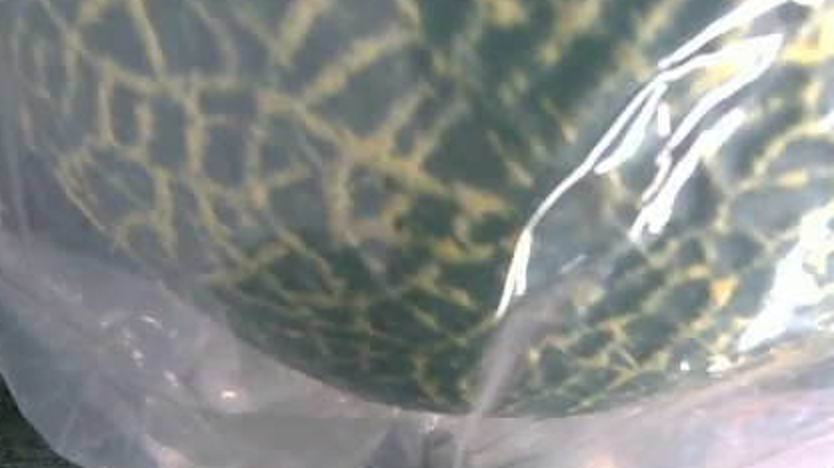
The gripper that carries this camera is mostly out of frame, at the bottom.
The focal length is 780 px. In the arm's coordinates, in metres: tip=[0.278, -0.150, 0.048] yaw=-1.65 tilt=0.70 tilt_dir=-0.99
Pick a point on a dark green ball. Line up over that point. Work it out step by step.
Dark green ball: pixel (395, 119)
Spot straight below the gripper: (334, 365)
Error right in the picture ≈ -0.033 m, after correcting for the viewing angle (in raw pixels, the point is right of the landing spot)
Error up in the picture ≈ 0.072 m
Picture right, in the arm's axes = (cos(yaw), sin(yaw)) = (cos(-1.65), sin(-1.65)) = (-0.079, -0.997)
Picture up, in the arm's axes = (-sin(yaw), cos(yaw)) = (0.997, -0.079)
Move = error right * picture right + error up * picture up = -0.033 * (-0.079, -0.997) + 0.072 * (0.997, -0.079) = (0.074, 0.027) m
Target = tip + move = (0.278, -0.150) + (0.074, 0.027) = (0.352, -0.123) m
Length of the move = sqrt(0.074^2 + 0.027^2) = 0.079 m
Lined up before moving (within 0.02 m)? 0.079 >= 0.02, so no
